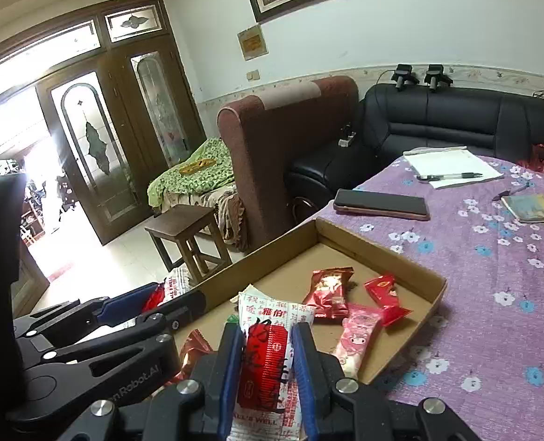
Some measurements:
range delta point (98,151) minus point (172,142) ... -59 centimeters
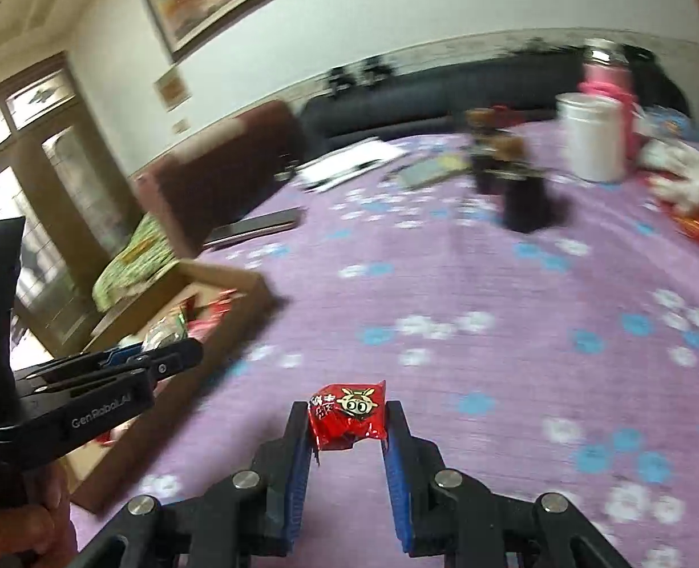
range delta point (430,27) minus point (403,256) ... 95 centimeters
